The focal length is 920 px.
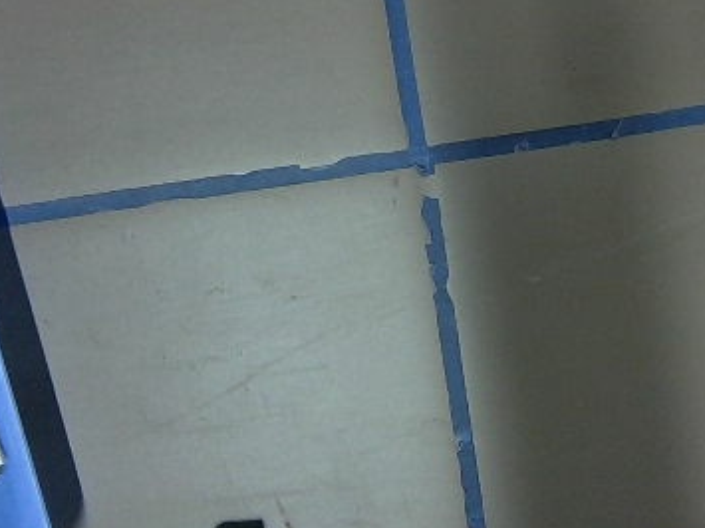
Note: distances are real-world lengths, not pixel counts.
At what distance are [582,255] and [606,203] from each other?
0.030 m

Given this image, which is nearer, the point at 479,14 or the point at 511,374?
the point at 479,14

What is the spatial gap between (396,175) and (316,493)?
18.2 centimetres

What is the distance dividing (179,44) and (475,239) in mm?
181

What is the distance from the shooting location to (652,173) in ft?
1.536

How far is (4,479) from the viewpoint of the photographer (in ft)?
1.745

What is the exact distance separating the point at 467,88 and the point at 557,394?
0.173 metres

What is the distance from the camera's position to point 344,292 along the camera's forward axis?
497mm

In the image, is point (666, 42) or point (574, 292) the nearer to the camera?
point (666, 42)

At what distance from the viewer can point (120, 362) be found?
20.34 inches

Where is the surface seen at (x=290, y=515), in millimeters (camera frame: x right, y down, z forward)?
(-33, 138, 528)

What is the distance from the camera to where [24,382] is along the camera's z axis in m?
0.523

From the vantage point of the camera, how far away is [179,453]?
1.723 feet

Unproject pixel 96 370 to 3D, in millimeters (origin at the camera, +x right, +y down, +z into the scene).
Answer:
(-135, 56, 519)

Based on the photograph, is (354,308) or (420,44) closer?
(420,44)

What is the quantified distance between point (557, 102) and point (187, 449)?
0.898ft

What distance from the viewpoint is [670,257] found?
1.566ft

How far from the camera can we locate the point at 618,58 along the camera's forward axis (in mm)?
457

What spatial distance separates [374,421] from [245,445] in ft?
0.234

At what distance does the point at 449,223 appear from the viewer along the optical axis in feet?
1.588

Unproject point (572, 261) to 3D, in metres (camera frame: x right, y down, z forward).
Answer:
(0.117, -0.001, 0.482)
